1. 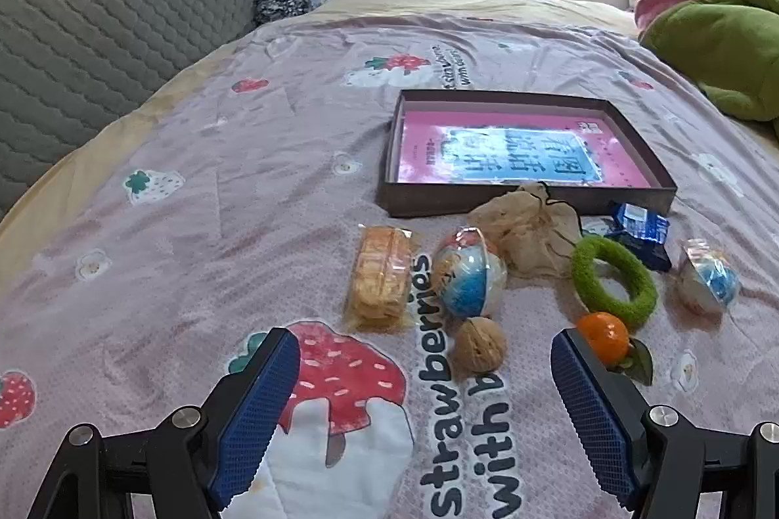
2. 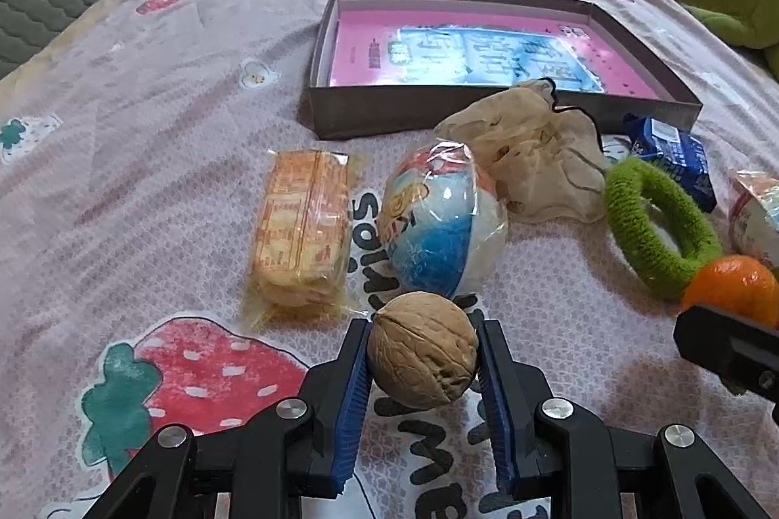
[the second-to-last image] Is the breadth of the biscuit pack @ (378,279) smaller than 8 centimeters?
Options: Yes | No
Yes
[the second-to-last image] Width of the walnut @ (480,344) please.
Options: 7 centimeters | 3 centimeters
3 centimeters
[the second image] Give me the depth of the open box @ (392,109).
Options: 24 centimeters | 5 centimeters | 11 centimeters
24 centimeters
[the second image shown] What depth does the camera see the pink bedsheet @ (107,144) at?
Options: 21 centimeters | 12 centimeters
21 centimeters
